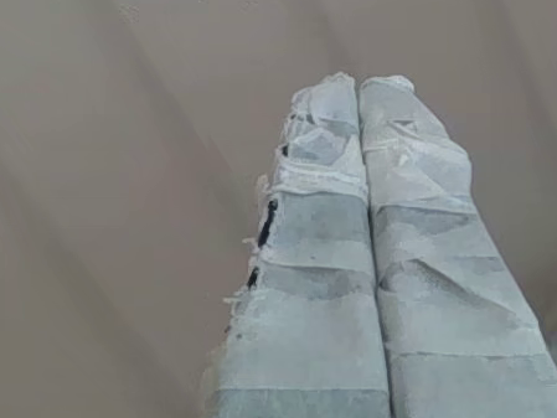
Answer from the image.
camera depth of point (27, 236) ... 30.9 centimeters
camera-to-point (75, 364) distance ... 33.7 centimeters
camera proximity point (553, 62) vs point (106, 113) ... point (106, 113)
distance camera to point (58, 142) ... 29.7 centimeters
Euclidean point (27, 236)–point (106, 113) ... 5.7 centimeters
